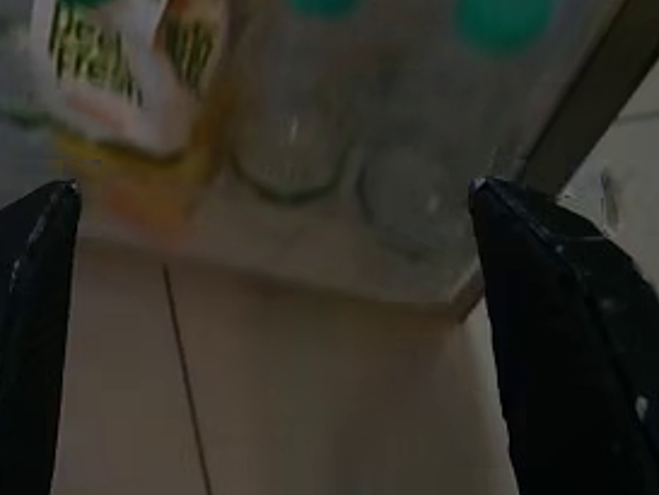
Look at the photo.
| camera-to-spot at pixel (549, 119) distance | 49 cm |
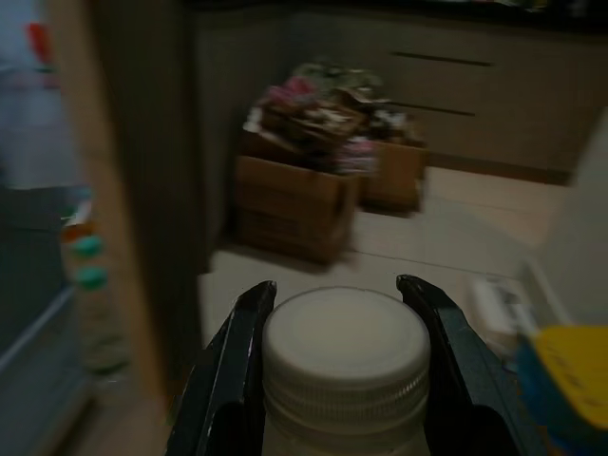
| camera-to-white screw cap at pixel (344, 351) distance | 7 cm |
